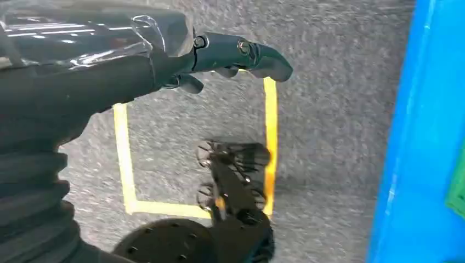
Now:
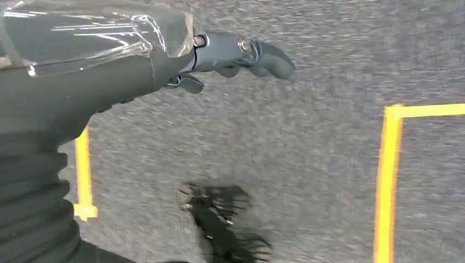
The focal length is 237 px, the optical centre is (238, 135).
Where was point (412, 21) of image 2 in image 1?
out of view
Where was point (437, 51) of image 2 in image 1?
out of view
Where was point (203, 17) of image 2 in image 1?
out of view
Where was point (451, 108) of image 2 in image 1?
out of view
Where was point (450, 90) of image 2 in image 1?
out of view
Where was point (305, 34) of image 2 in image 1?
out of view
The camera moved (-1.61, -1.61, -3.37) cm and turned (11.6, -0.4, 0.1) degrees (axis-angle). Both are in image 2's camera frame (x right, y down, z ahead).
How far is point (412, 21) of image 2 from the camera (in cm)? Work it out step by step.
In image 1: out of view, so can't triangulate
Depth by eye ≈ 36.5 cm
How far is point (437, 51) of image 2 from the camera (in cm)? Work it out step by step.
In image 1: out of view, so can't triangulate
Depth by eye ≈ 36.0 cm
